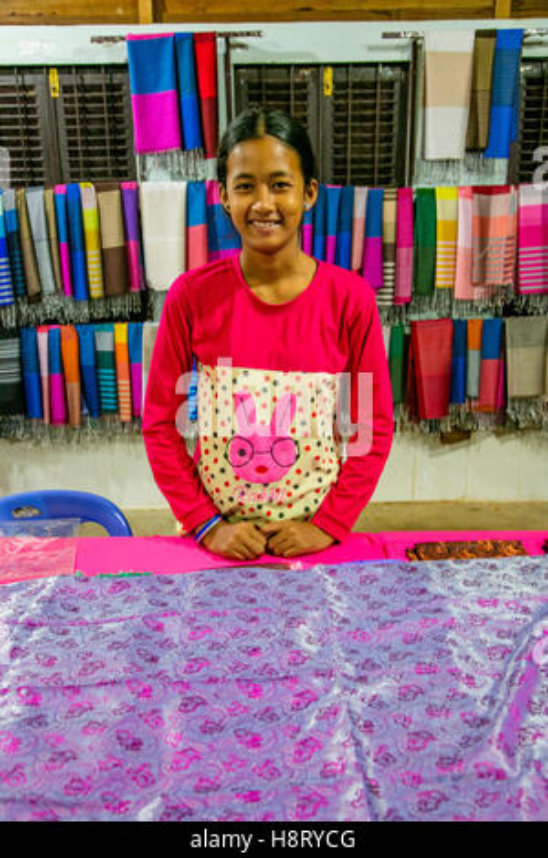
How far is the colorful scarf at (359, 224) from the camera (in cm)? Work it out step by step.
Edge pixels: (361, 187), (355, 271)
Real size ≈ 37.6 cm
Apparent size = √((361 - 355)² + (271 - 187)²) = 84 px
Focal length ≈ 730 px
Distance = focal length · real size / apparent size = 730 · 37.6 / 84 = 326.8 cm
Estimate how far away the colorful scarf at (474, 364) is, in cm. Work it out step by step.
Edge pixels: (474, 318), (472, 400)
Real size ≈ 38.3 cm
Apparent size = √((474 - 472)² + (400 - 318)²) = 82 px
Distance = focal length · real size / apparent size = 730 · 38.3 / 82 = 341.0 cm
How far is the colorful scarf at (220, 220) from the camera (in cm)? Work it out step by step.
Edge pixels: (214, 180), (221, 257)
Real size ≈ 34.4 cm
Apparent size = √((221 - 214)² + (257 - 180)²) = 77 px
Distance = focal length · real size / apparent size = 730 · 34.4 / 77 = 326.1 cm
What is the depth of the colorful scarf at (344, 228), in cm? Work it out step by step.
Edge pixels: (346, 186), (342, 267)
Real size ≈ 36.0 cm
Apparent size = √((346 - 342)² + (267 - 186)²) = 81 px
Distance = focal length · real size / apparent size = 730 · 36.0 / 81 = 324.4 cm
